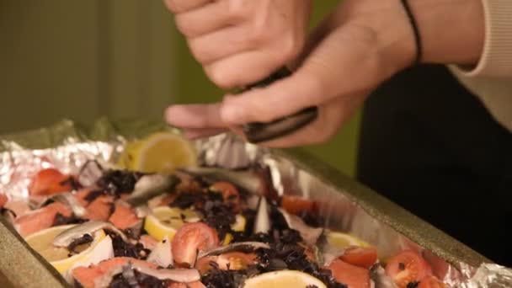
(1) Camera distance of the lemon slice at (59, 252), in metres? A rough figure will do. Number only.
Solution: 1.0
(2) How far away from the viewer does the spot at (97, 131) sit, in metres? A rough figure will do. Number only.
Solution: 1.3
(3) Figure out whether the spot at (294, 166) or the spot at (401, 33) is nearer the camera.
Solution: spot at (401, 33)
